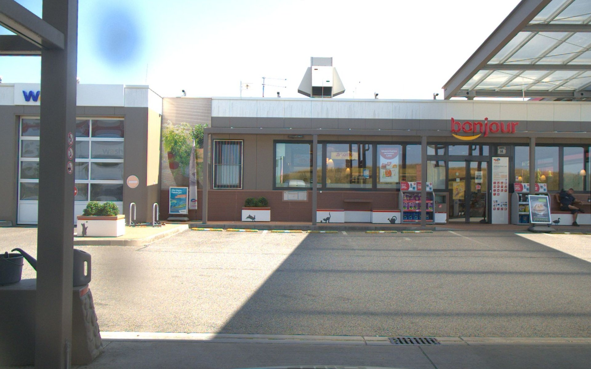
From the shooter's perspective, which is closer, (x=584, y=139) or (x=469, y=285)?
(x=469, y=285)

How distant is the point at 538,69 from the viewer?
51.6 ft

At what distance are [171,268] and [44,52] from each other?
5.73 metres

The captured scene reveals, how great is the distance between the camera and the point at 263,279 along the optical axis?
8.10m

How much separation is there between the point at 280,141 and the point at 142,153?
486 centimetres

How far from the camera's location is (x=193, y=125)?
18234 millimetres

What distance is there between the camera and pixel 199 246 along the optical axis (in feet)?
39.0

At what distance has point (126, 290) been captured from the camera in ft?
23.3

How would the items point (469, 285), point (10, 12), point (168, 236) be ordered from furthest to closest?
point (168, 236) > point (469, 285) > point (10, 12)

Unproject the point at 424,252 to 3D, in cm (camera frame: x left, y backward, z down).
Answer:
(-285, -1145, 156)

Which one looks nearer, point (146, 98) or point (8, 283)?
point (8, 283)

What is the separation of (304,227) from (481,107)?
26.2ft

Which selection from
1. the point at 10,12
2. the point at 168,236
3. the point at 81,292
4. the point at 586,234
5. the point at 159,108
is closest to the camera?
the point at 10,12

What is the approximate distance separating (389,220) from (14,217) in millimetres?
12696

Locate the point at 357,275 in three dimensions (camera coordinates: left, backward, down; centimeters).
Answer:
(-98, -852, 155)

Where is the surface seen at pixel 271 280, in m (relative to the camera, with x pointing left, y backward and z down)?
(0.46, -7.93, 1.51)

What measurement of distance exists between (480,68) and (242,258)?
968 cm

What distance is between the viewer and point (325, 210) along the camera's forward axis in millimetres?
17747

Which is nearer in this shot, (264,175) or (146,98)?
(146,98)

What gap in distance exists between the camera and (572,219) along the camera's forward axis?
58.4ft

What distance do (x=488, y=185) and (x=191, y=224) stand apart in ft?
35.6

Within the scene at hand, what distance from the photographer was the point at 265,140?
18.3 meters

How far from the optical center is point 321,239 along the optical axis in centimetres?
1377
